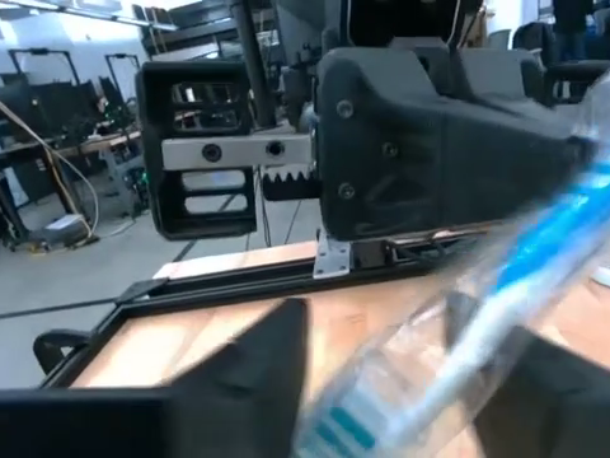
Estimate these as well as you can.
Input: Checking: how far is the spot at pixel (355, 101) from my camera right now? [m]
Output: Approx. 0.119 meters
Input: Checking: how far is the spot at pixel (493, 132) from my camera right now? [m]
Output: Approx. 0.088 meters
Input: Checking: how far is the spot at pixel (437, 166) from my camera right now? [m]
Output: Approx. 0.104 meters
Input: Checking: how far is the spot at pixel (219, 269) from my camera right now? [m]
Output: Approx. 0.668 meters
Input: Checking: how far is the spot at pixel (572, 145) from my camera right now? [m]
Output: Approx. 0.074 meters
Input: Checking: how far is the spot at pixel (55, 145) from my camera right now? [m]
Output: Approx. 4.012 meters
